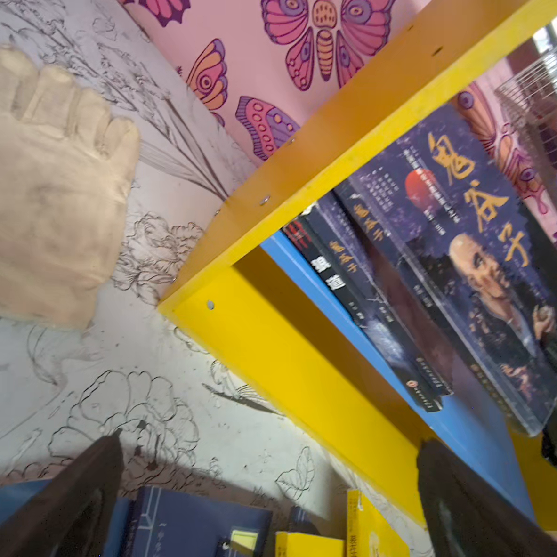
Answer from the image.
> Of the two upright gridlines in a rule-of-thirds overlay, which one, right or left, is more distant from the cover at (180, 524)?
right
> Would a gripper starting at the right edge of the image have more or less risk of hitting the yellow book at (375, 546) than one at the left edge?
more
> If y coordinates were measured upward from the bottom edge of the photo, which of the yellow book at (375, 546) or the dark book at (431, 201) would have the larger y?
the dark book
